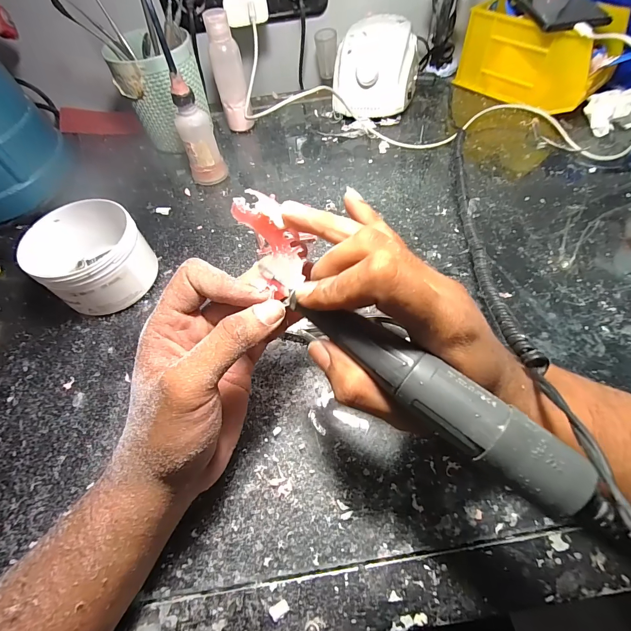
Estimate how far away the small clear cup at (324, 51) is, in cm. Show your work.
Endpoints: (325, 28), (328, 81)
True size ≈ 7.6 cm
Size in the image = √((328 - 325)² + (81 - 28)²) = 53 px
Focal length ≈ 330 px
Depth = focal length · true size / size in the image = 330 · 7.6 / 53 = 47.3 cm
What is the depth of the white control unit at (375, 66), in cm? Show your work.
Endpoints: (377, 14), (376, 118)
True size ≈ 14.1 cm
Size in the image = √((377 - 376)² + (118 - 14)²) = 104 px
Depth = focal length · true size / size in the image = 330 · 14.1 / 104 = 44.7 cm
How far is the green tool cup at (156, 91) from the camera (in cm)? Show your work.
Endpoints: (132, 30), (183, 152)
True size ≈ 16.2 cm
Size in the image = √((183 - 132)² + (152 - 30)²) = 132 px
Depth = focal length · true size / size in the image = 330 · 16.2 / 132 = 40.5 cm
